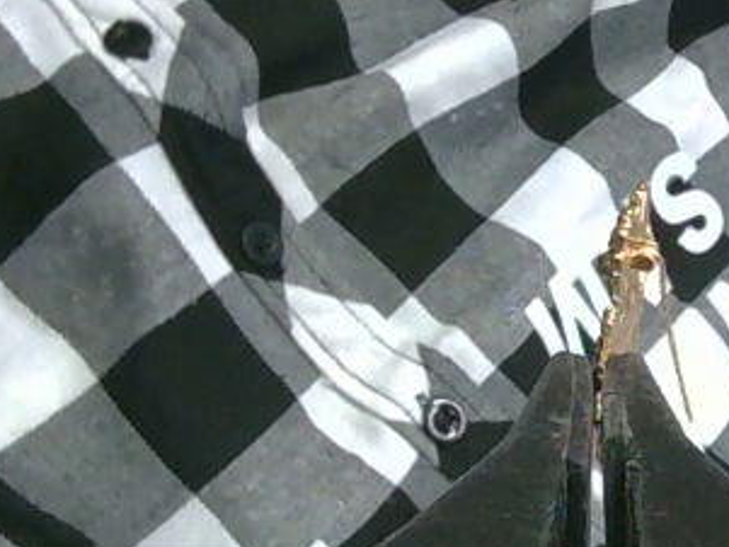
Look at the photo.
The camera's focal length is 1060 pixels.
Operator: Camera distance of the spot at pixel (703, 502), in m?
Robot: Around 0.086 m.
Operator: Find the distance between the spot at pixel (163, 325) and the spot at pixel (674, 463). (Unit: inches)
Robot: Around 7.8 in.
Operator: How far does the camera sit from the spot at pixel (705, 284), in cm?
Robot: Around 35.6 cm.
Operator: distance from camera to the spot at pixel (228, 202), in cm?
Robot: Around 30.1 cm.
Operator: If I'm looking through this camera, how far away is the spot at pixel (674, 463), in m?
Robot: Around 0.096 m.
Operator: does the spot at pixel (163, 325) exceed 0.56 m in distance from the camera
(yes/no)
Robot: No.
